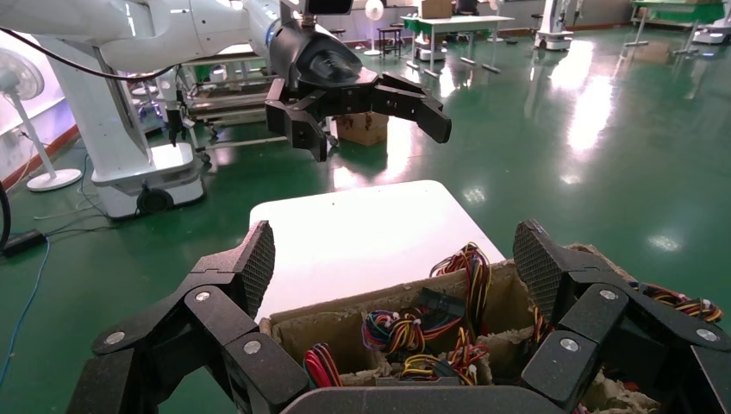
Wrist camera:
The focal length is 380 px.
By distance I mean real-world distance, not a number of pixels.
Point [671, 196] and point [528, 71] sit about 11.1 ft from each other.
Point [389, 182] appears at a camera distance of 8.6 ft.
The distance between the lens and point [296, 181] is 8.7 ft.
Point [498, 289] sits 1.4 ft from the camera.
